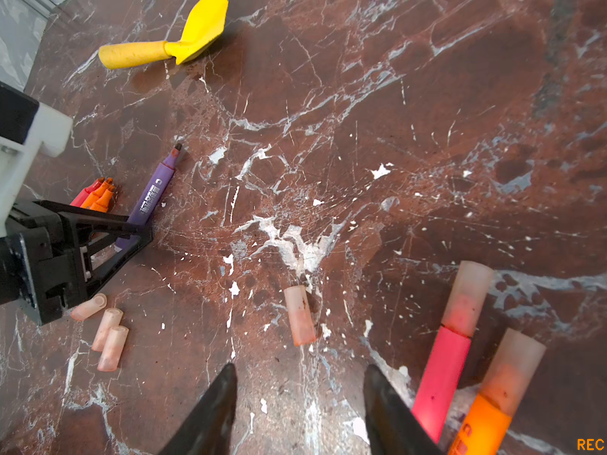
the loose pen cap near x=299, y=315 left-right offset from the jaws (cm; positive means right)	+0.4
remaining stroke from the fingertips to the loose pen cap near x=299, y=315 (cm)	6.8
